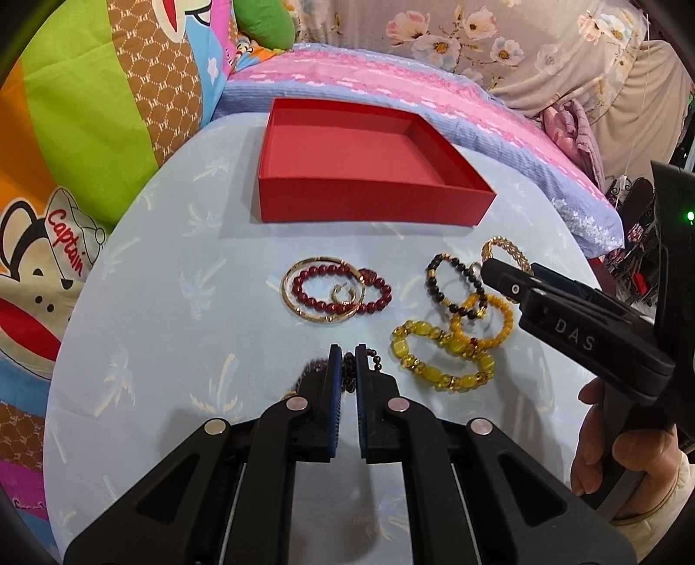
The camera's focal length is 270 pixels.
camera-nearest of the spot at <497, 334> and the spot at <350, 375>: The spot at <350, 375>
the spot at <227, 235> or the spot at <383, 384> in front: The spot at <383, 384>
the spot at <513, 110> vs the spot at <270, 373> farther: The spot at <513, 110>
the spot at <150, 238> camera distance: 199 mm
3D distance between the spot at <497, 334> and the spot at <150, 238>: 329 mm
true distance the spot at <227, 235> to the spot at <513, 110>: 1404 mm
